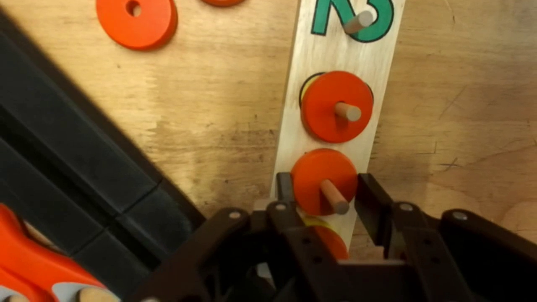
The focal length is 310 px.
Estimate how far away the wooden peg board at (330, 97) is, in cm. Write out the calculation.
Actual size ≈ 5.5 cm
Edge pixels: (286, 90), (381, 105)
Apparent size = √((381 - 286)² + (105 - 90)²) = 96 px
Distance = focal length · actual size / apparent size = 310 · 5.5 / 96 = 17.8 cm
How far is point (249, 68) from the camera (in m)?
0.169
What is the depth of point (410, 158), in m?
0.190
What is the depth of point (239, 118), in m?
0.175
